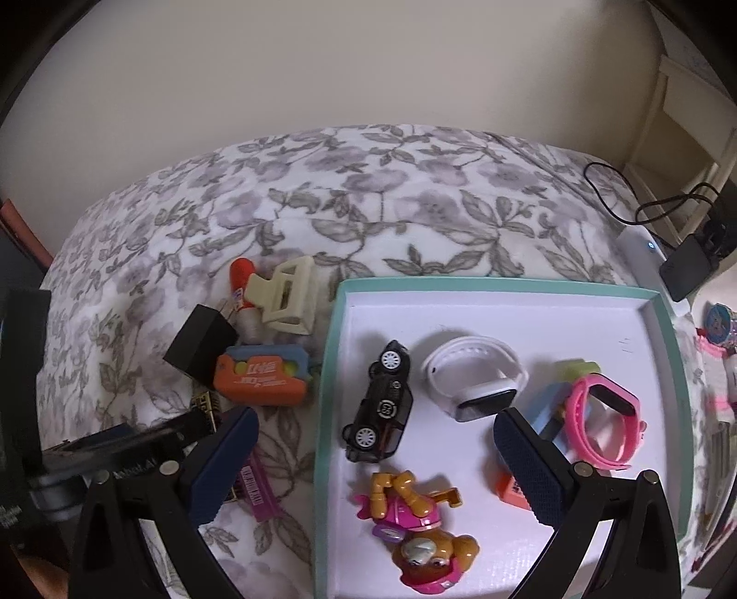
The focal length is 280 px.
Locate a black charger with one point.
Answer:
[687,267]

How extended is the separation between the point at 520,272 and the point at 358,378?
157 millimetres

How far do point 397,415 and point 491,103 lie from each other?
1.498ft

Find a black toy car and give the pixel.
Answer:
(383, 401)

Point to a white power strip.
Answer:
(645,249)

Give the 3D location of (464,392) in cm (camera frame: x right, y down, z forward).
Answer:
(4.9, 3.6, 14.3)

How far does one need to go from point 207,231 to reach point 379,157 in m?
0.22

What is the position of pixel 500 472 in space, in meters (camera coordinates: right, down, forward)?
(0.079, 0.092, 0.147)

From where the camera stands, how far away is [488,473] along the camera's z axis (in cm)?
14.8

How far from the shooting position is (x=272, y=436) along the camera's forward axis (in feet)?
0.57

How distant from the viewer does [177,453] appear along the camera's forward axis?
0.10 m

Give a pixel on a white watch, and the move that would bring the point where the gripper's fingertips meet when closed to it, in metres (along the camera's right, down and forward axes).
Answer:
[475, 373], offset (0.065, -0.004, 0.046)

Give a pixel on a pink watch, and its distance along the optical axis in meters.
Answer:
(604,415), 0.132 meters

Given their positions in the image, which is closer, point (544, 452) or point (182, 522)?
point (182, 522)

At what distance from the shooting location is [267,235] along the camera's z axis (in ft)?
0.82

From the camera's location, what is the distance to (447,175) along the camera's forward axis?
0.28 meters

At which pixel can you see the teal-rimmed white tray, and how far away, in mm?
(461, 284), 184 mm

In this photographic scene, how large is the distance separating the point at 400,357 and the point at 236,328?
0.453 ft

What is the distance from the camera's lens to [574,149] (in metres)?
0.34

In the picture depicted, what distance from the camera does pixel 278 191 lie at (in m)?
0.28

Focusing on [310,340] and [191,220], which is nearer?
[310,340]

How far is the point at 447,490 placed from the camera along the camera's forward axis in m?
0.14

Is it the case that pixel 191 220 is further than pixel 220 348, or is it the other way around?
pixel 191 220
